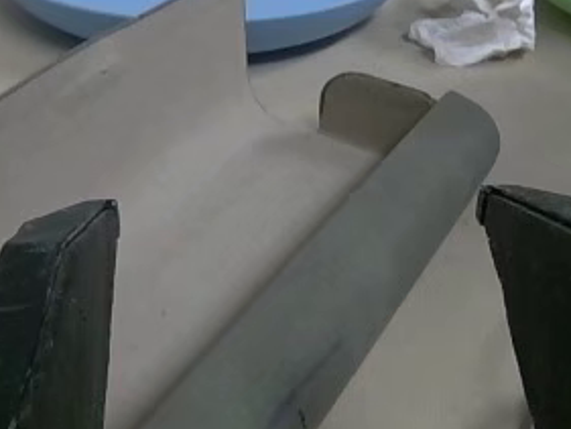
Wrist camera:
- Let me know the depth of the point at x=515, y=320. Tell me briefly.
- The point at x=515, y=320 appears at a camera distance of 10.1 cm.
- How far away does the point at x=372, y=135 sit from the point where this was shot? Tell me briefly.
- The distance between the lens and the point at x=372, y=135 is 25.4 cm.
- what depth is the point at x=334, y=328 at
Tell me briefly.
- Measured from the camera, the point at x=334, y=328 is 17.7 cm away.
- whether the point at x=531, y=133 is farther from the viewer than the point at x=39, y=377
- yes
